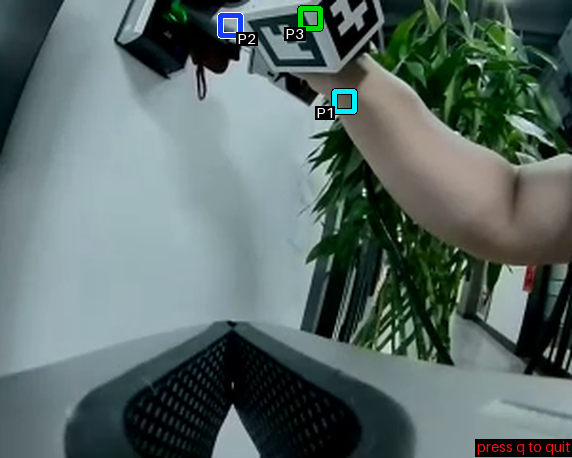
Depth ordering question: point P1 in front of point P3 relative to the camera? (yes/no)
no
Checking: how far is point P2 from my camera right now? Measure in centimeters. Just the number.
22
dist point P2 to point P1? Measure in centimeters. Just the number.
13
